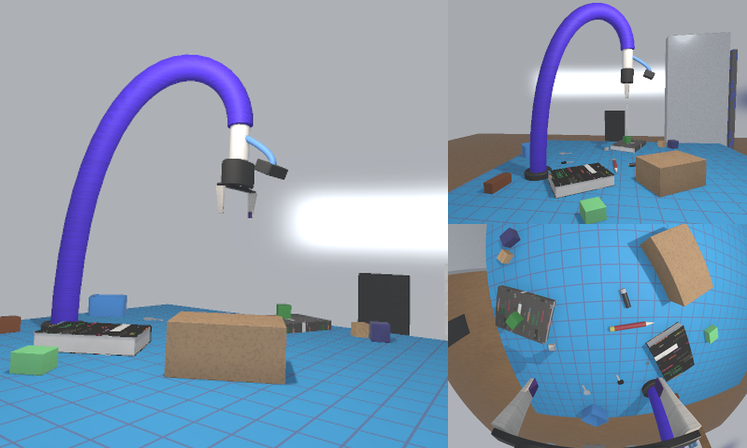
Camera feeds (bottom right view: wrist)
Going straight from the book at 528,310 to the battery at 625,298 covers 25.7 cm.
Comparing how far the box at 678,264 and the book at 528,310 are from the camera, the nearer is the box.
The 3D distance between the marker at 629,326 and the surface at 469,278 comes to 180.5 cm.
The camera sees the surface at 496,274 at a depth of 29.3 cm.
